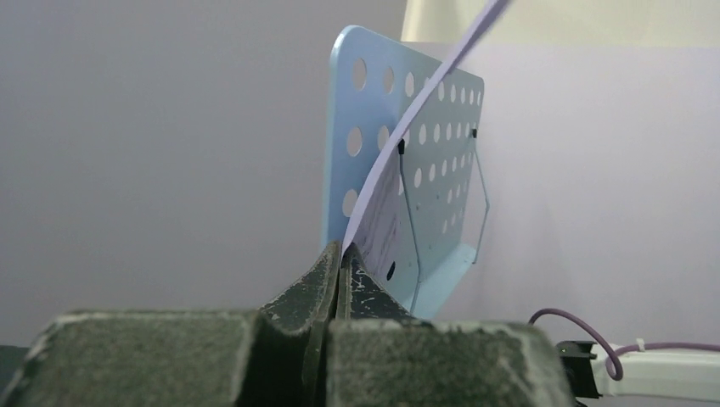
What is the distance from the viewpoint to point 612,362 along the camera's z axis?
47.9cm

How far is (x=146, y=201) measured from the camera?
563mm

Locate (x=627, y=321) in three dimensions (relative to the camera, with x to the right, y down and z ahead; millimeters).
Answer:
(539, 233, 727)

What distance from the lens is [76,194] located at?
0.485 meters

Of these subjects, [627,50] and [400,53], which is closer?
[400,53]

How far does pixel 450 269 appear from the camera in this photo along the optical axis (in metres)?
0.505

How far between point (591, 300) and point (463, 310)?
286 mm

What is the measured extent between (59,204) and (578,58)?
940 mm

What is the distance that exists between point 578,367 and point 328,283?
1.822 ft

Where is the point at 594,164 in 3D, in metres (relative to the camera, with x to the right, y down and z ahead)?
(0.483, -0.086, 0.744)

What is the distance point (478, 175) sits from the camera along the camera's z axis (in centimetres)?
87.8

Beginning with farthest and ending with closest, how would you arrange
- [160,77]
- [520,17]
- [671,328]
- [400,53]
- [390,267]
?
[520,17] → [671,328] → [160,77] → [390,267] → [400,53]

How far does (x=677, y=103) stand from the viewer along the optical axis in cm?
66.8

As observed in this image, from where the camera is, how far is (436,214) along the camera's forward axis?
0.446 meters

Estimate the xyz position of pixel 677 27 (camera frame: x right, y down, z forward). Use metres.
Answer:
(0.595, -0.334, 0.679)

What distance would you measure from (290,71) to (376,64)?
0.530 meters

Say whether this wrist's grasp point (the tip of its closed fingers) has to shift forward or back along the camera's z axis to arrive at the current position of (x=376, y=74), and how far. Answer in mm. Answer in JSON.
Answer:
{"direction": "forward", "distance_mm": 103}

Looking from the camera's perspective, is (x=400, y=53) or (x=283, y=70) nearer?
(x=400, y=53)

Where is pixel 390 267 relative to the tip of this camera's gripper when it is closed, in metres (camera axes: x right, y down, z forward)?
(0.036, 0.041, 0.200)

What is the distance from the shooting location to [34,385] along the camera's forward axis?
3.1 centimetres

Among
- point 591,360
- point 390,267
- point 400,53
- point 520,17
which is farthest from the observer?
point 520,17

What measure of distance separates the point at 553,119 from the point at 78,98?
83.9 centimetres

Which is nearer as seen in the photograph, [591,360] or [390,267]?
[390,267]

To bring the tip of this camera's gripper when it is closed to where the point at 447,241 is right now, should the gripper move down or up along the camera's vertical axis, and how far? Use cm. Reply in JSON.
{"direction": "down", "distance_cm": 3.3}

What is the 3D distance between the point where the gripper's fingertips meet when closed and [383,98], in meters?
0.154

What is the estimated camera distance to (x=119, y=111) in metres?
0.504

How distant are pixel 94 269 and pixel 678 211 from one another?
0.989 metres
